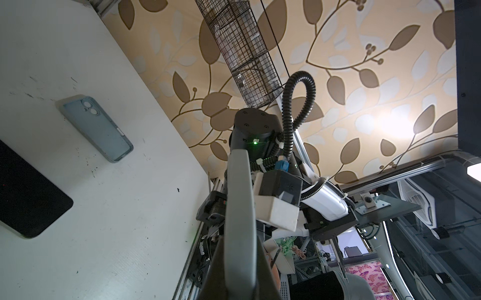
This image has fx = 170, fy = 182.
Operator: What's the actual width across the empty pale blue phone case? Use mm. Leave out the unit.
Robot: 80
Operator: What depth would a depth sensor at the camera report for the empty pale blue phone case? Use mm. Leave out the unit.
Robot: 390
